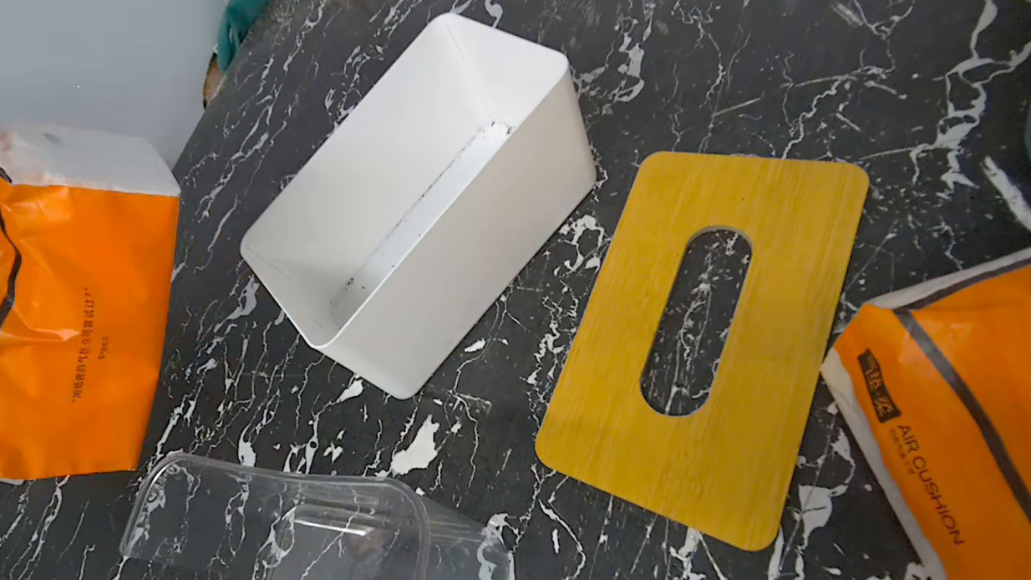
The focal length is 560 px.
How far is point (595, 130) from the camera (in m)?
0.41
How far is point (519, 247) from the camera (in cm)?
37.4
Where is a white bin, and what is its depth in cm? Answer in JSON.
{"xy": [468, 214], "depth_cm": 32.7}
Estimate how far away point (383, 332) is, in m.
0.33
